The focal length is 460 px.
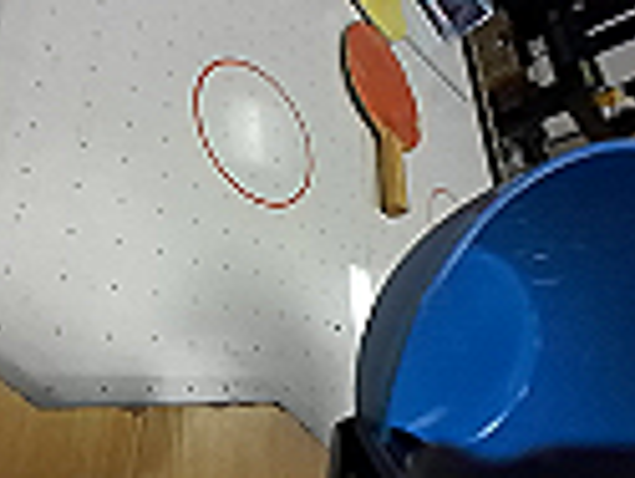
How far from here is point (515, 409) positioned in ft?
0.658

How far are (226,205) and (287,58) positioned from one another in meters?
0.182

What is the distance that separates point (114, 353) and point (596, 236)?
224mm

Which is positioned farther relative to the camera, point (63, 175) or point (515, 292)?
point (63, 175)

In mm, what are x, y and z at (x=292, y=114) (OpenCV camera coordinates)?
(-23, -111, 409)

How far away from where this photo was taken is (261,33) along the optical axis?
1.331 ft

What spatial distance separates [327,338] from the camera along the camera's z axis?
0.368 meters

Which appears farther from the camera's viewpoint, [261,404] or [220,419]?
[261,404]

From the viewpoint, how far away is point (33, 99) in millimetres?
234

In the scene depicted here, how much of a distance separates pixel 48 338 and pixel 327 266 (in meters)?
0.227

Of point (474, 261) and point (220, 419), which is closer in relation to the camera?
point (474, 261)

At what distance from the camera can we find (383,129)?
50.8 centimetres

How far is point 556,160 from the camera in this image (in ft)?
0.437

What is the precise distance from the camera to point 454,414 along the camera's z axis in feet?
0.626

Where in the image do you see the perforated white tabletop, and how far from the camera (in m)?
(88, 241), 0.239 m

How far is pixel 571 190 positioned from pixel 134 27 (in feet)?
0.910

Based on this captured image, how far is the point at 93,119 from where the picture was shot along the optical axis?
25.9 cm

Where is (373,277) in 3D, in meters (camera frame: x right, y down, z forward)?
(0.052, 0.036, 0.441)
